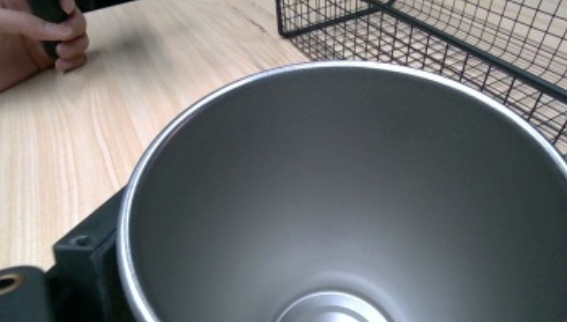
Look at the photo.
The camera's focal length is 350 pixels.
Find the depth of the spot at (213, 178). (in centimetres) Approximately 8.4 centimetres.
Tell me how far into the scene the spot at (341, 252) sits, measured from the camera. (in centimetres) Approximately 12.3 centimetres.
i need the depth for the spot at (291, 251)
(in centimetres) Approximately 11.8 centimetres.
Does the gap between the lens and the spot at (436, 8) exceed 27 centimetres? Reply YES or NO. YES.
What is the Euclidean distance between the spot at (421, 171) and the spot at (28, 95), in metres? Approximately 0.355 metres.
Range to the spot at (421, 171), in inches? Approximately 3.5 inches.
